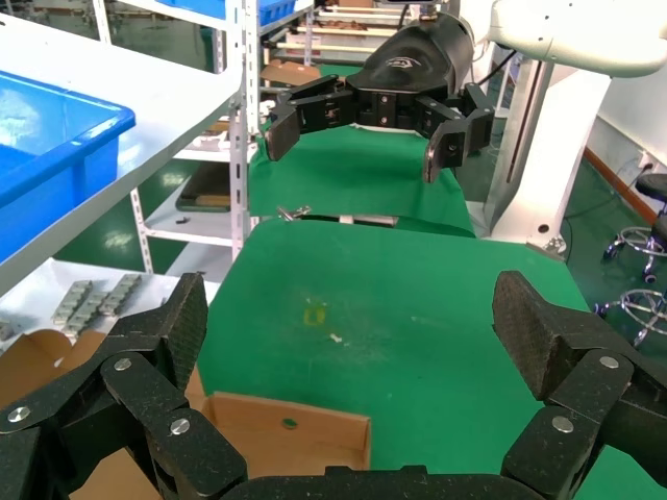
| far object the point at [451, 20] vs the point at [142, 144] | the point at [142, 144] |
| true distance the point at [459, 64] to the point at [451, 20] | 49 millimeters |
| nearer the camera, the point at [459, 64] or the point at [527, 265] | the point at [459, 64] |
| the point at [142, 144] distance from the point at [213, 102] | 178 millimeters |
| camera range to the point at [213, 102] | 624 millimeters |
